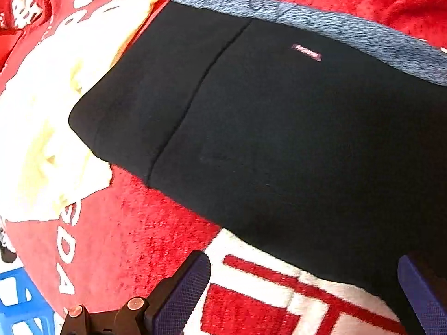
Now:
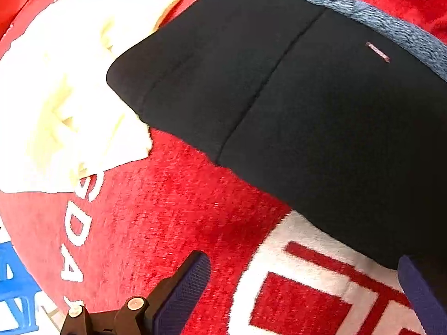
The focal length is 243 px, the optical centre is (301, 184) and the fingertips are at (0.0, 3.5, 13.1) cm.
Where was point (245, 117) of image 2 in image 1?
[169, 143]
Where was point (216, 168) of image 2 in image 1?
[157, 191]
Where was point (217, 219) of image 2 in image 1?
[163, 235]
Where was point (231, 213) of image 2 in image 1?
[174, 230]
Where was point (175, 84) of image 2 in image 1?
[116, 122]
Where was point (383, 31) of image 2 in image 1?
[312, 28]
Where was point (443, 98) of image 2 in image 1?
[391, 86]
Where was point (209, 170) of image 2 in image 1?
[153, 193]
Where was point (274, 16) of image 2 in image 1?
[199, 39]
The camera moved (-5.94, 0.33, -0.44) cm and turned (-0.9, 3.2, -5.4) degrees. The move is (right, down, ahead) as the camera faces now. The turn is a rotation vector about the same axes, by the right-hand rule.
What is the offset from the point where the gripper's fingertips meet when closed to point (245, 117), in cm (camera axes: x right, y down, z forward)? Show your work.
Same point in image 1: (169, 143)
Lens distortion: too large to triangulate
Estimated depth ≈ 14.6 cm
Right of the camera ≈ -3.6 cm
Down from the camera ≈ -4.2 cm
From the fingertips = (right, down, depth) − fingertips = (-3.6, -4.2, 14.6) − (0.0, 3.5, 13.1) = (-3.6, -7.7, 1.5) cm
Between the fingers? no
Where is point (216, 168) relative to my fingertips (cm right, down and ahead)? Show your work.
Same point in image 1: (157, 191)
Lens distortion: too large to triangulate
Estimated depth ≈ 16.6 cm
Right of the camera ≈ -6.1 cm
Down from the camera ≈ -1.2 cm
From the fingertips = (right, down, depth) − fingertips = (-6.1, -1.2, 16.6) − (0.0, 3.5, 13.1) = (-6.1, -4.7, 3.5) cm
Between the fingers? no
